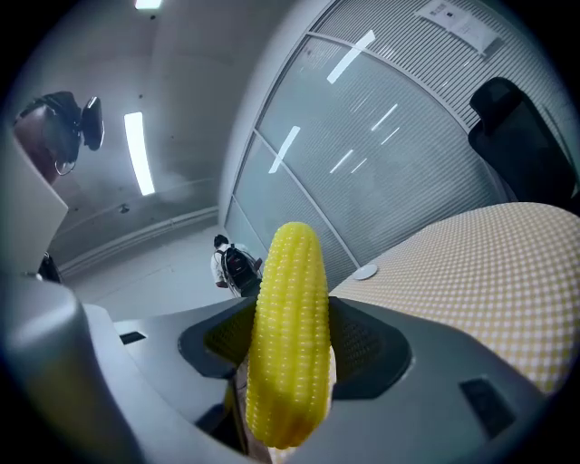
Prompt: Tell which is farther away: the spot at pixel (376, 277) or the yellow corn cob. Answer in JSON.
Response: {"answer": "spot at pixel (376, 277)"}

